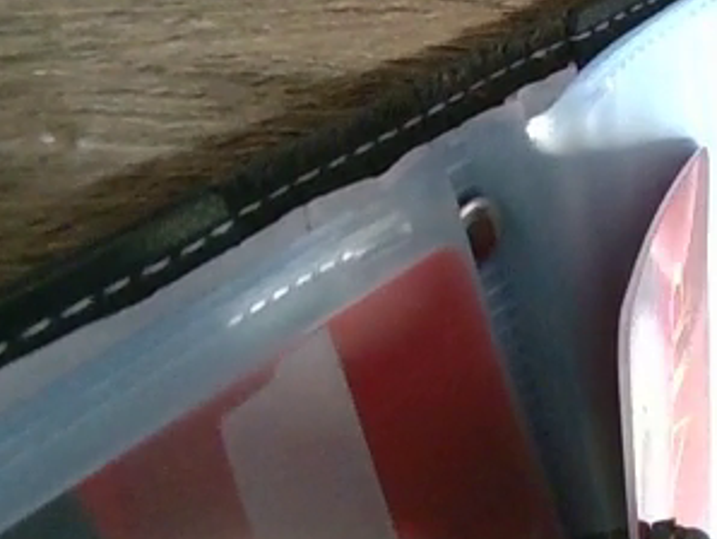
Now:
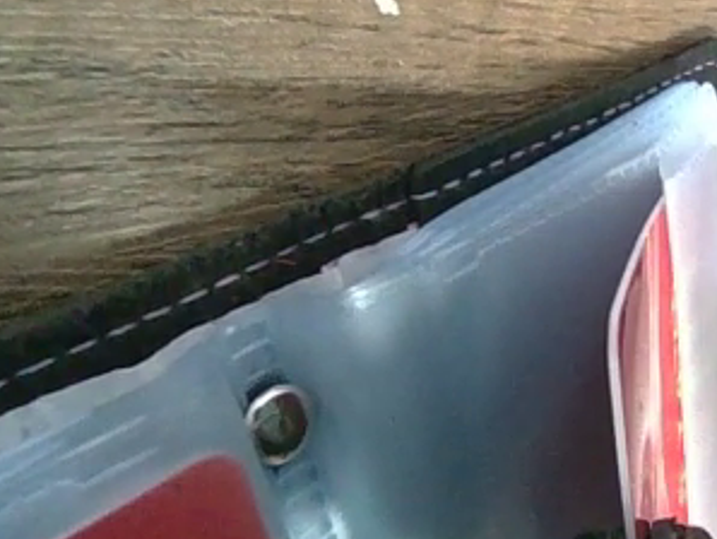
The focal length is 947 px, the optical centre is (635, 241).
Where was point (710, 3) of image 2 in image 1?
out of view
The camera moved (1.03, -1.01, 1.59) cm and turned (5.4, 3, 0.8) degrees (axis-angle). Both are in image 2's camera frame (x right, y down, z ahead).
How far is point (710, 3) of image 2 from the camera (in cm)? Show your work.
Same point in image 1: out of view, so can't triangulate
Depth by eye ≈ 12.7 cm
